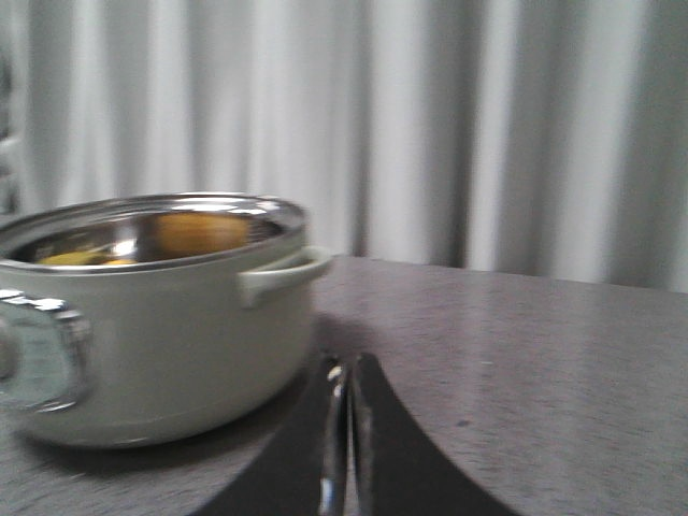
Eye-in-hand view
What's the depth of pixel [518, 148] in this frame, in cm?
65.9

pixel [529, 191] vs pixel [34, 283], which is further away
pixel [529, 191]

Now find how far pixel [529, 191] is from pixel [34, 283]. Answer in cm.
56.4

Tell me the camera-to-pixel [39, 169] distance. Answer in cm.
98.4

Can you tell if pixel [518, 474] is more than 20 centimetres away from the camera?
Yes.

